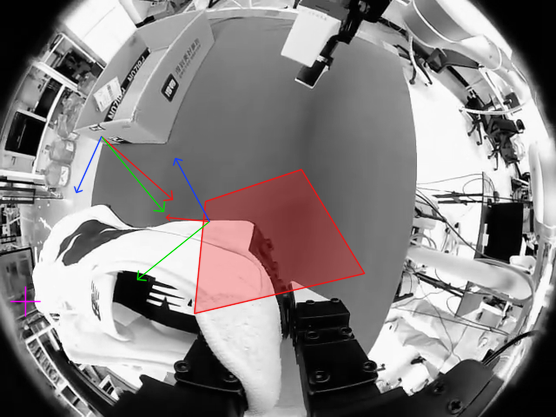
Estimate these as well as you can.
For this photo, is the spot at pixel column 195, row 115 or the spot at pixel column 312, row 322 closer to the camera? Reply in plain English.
I'd say the spot at pixel column 312, row 322.
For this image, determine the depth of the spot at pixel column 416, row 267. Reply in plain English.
Close to 85.3 cm.
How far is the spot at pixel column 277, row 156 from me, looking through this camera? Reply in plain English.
Its depth is about 39.3 cm.
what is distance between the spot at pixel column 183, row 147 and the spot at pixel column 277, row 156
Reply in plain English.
roughly 22.9 cm
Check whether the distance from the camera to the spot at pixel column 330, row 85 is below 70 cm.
Yes
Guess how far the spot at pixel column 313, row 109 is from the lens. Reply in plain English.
39.5 cm from the camera.
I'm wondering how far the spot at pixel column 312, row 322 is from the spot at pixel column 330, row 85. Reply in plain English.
53.0 cm or so.
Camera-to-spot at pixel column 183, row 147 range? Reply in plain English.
38.3 cm from the camera.
